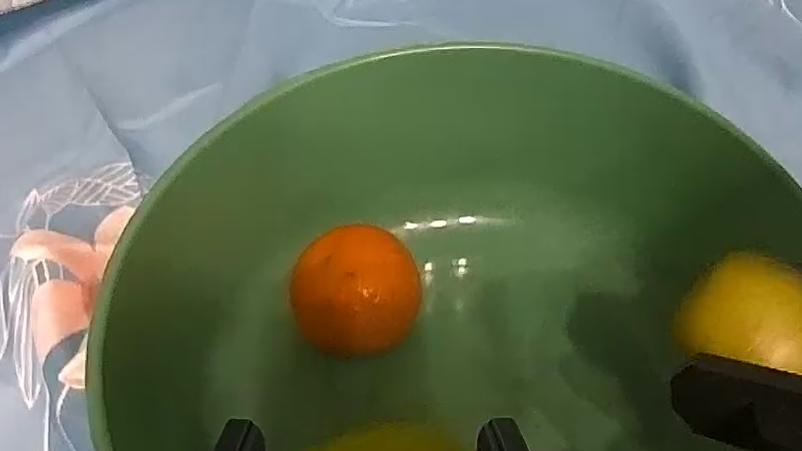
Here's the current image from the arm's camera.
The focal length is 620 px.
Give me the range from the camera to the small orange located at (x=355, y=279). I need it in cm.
19.7
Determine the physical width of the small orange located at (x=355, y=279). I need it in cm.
4.4
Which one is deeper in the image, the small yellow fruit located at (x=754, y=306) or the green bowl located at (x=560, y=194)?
green bowl
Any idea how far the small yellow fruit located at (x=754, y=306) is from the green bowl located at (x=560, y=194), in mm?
134
